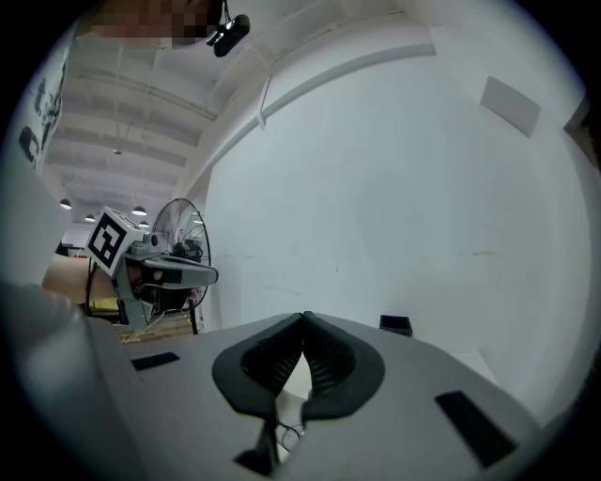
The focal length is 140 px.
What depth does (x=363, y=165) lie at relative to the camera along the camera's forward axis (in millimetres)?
503

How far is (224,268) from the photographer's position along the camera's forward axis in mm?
1084

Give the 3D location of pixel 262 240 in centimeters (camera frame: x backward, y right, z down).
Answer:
(-81.0, -23.0, 0.6)

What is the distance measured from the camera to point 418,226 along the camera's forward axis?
1.244ft

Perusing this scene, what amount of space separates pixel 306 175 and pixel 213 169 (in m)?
1.697

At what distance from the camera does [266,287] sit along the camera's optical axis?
29.79 inches

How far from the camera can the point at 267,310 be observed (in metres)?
0.741

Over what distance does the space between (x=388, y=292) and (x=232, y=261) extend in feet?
3.317

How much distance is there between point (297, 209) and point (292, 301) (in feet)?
1.452

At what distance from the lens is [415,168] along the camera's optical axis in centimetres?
38.9

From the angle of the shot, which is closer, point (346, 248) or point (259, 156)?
point (346, 248)

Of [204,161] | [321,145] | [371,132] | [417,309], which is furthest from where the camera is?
[204,161]

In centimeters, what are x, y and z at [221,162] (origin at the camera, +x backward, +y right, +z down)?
(-149.0, -99.8, -95.3)

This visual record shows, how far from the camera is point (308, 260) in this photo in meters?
0.609

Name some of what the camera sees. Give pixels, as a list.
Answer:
- glasses (286,434)

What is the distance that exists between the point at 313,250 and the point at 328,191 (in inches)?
10.38

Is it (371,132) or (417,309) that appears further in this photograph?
(371,132)

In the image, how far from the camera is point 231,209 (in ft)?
3.631
